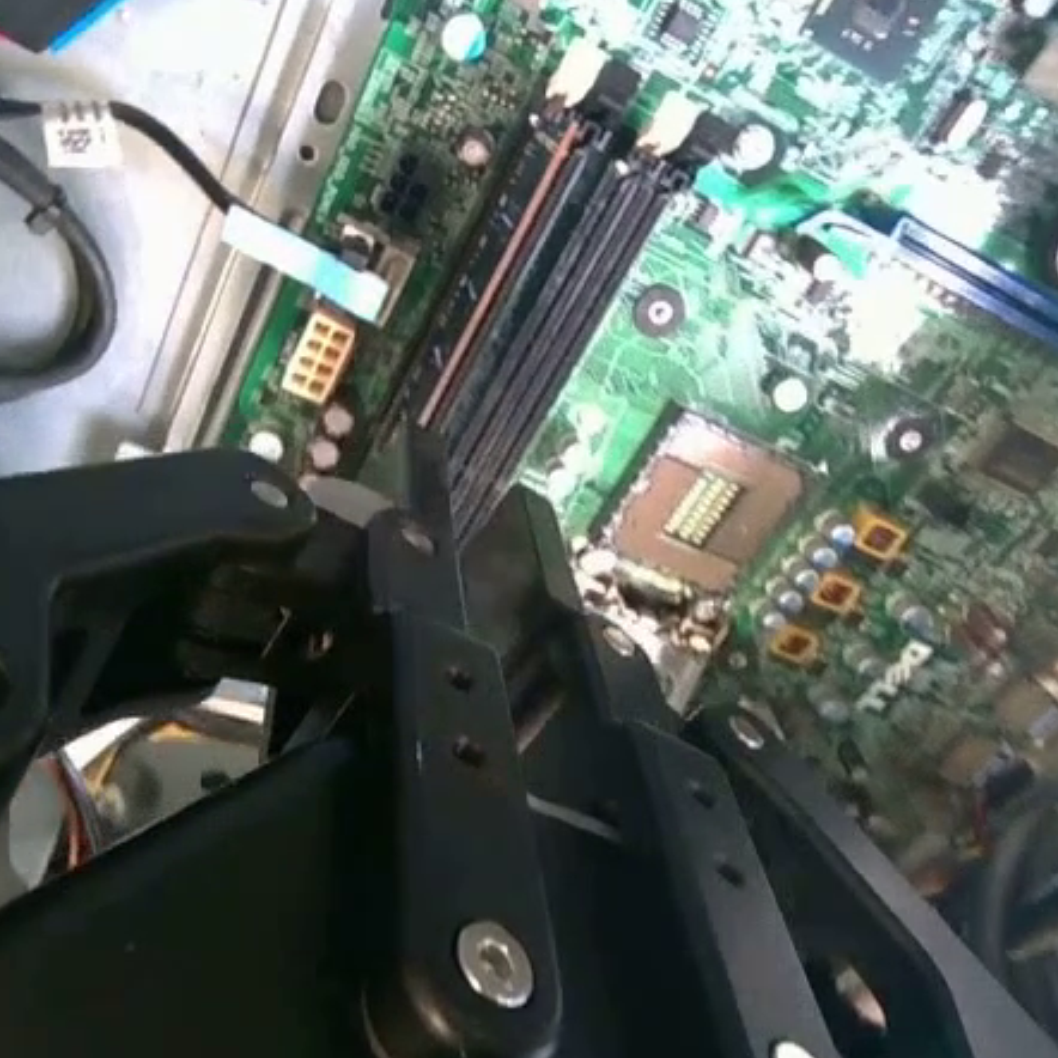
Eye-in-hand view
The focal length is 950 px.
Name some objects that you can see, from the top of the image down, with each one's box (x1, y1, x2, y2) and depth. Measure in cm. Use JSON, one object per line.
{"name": "black RAM module", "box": [443, 158, 682, 536], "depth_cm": 21.9}
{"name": "black cable", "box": [96, 704, 263, 780], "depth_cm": 27.1}
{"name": "black cable", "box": [53, 749, 110, 859], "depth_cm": 23.6}

